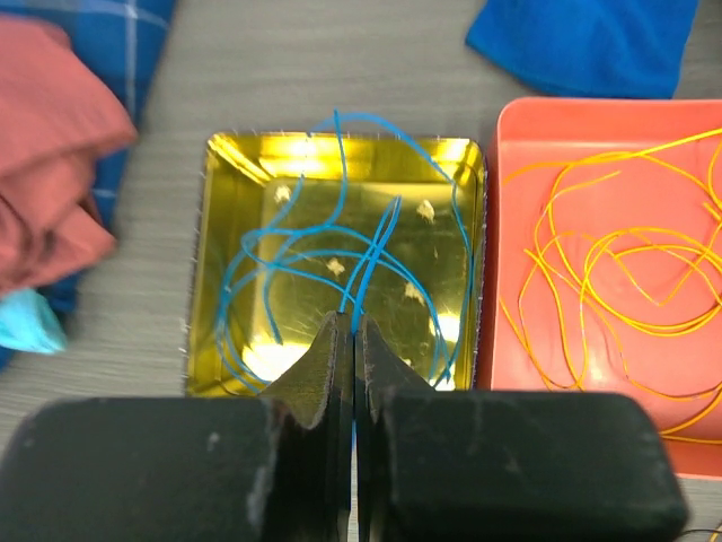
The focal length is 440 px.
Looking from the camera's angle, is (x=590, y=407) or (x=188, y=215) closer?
(x=590, y=407)

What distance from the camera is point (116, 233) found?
33.1cm

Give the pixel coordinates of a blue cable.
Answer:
[372,243]

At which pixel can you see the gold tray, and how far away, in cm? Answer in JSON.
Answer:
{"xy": [225, 158], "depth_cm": 28.2}

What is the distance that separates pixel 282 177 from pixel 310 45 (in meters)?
0.101

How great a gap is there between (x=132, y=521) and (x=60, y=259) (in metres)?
0.338

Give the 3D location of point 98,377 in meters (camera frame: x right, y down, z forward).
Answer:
(-0.196, 0.077, 0.326)

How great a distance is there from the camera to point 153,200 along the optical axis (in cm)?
32.9

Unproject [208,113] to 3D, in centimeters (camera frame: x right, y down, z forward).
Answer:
(-11.5, -11.9, 32.8)

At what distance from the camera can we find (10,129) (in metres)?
0.259

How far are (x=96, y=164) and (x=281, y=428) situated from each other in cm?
33.8

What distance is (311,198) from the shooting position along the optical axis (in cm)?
31.0

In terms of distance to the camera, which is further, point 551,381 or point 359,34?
point 359,34

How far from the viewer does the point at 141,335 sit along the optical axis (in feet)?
1.062

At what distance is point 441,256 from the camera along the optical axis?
296 millimetres

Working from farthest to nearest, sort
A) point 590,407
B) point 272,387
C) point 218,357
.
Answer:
point 218,357 > point 272,387 > point 590,407

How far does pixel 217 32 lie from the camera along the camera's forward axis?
1.087 ft

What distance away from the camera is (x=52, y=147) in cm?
26.8

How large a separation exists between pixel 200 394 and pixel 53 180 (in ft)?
0.548
